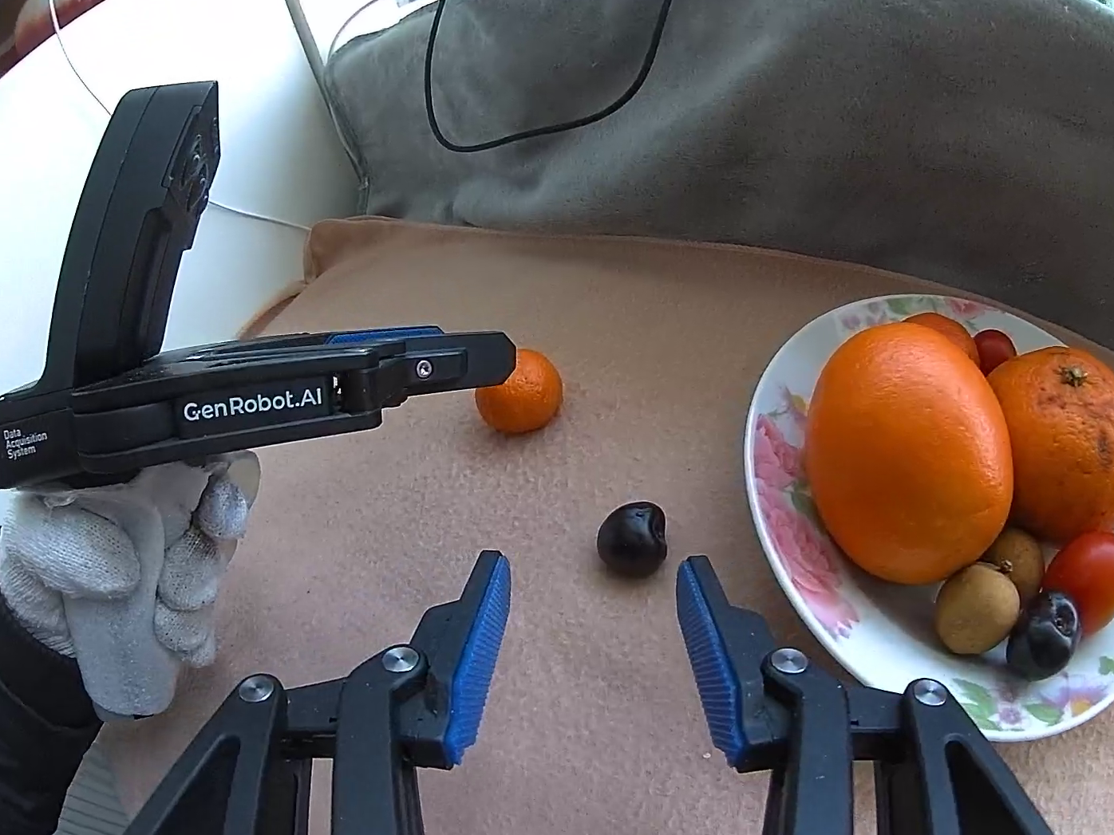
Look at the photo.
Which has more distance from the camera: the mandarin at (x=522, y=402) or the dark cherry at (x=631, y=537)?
The mandarin is farther.
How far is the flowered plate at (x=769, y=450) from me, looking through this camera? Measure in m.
Approximately 0.147 metres.
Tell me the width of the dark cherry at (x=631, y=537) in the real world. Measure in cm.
Around 2.3 centimetres, I'd say.
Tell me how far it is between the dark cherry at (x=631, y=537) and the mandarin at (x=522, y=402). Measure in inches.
Close to 3.0 inches.
